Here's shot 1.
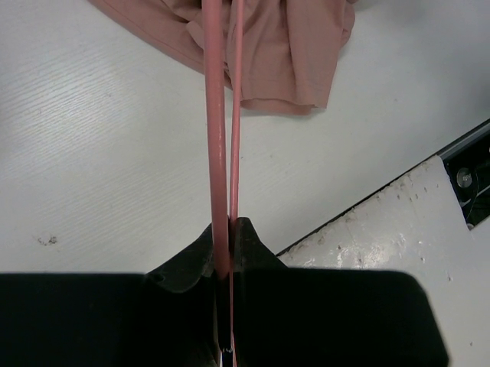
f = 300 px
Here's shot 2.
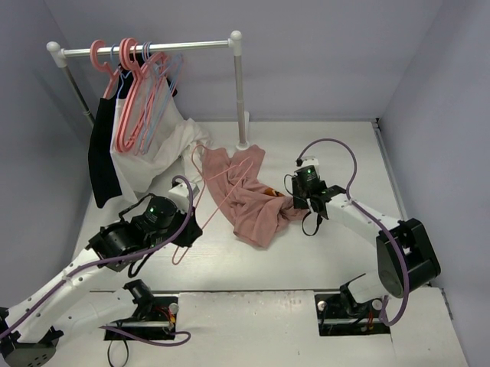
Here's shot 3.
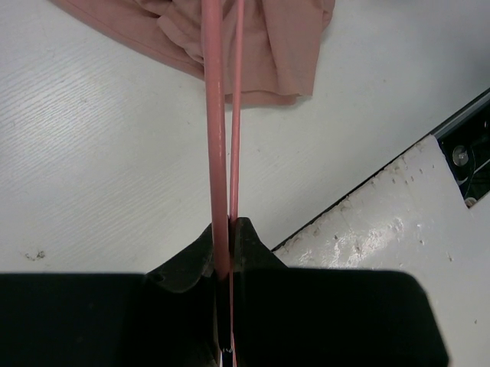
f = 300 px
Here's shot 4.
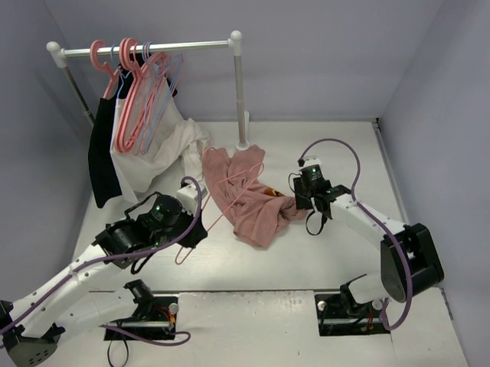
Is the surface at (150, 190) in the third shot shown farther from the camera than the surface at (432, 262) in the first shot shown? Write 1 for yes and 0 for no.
0
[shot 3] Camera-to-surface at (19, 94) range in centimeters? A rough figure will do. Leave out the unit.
28
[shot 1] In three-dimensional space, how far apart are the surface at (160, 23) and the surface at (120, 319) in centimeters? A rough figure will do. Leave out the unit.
34
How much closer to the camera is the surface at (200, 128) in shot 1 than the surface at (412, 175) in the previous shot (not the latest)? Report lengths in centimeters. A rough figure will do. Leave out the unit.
7
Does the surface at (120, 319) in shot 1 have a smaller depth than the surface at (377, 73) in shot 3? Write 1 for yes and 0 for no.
1
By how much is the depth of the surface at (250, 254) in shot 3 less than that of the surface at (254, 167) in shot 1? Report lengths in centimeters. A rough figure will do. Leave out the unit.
25
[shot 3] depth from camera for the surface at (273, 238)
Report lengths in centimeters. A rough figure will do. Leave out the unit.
35
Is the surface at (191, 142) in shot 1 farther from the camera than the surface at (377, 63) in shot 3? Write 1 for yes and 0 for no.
0
